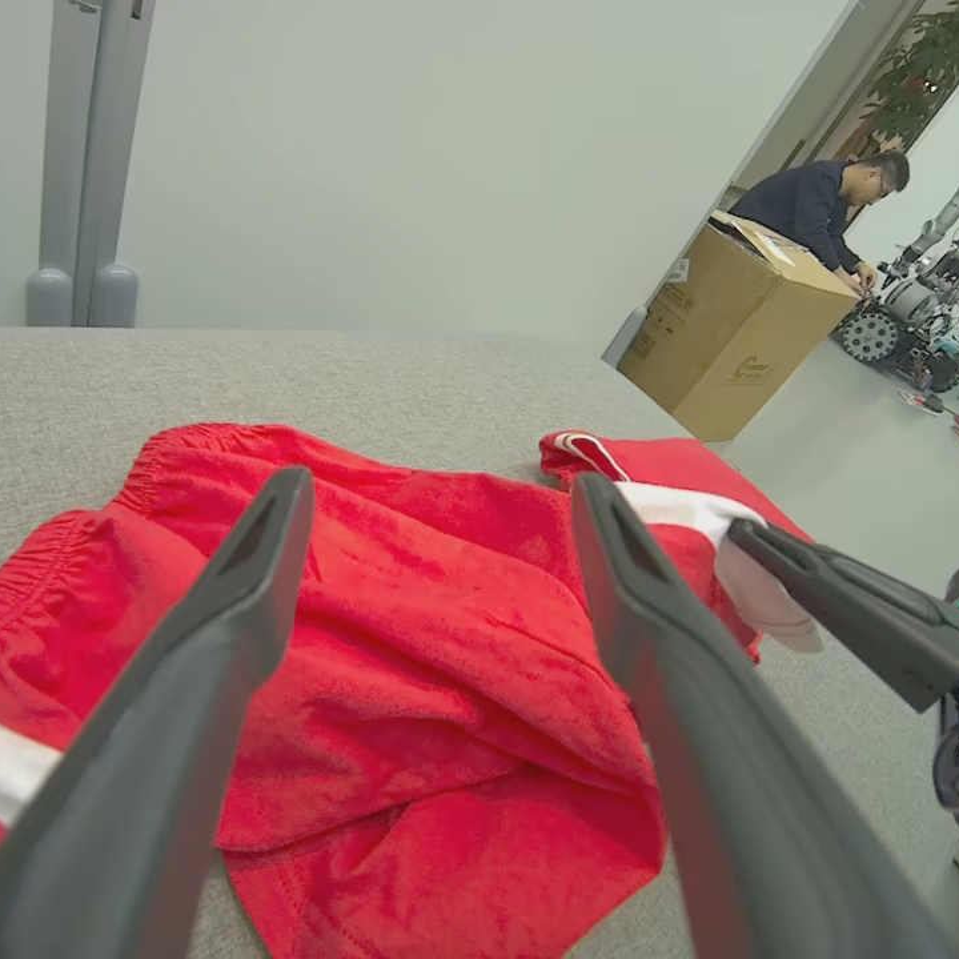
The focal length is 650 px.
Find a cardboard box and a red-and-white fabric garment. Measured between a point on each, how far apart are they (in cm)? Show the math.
Cardboard box: at (738, 321), depth ≈ 114.7 cm
Red-and-white fabric garment: at (442, 821), depth ≈ 20.7 cm
Difference across the image ≈ 67.5 cm
Depth difference = 114.7 − 20.7 = 94.0 cm
Distance = √(difference across the image² + depth difference²) = √(67.5² + 94.0²) = 115.7 cm
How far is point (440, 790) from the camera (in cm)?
21.4
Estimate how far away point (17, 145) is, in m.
0.507
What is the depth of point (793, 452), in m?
1.863
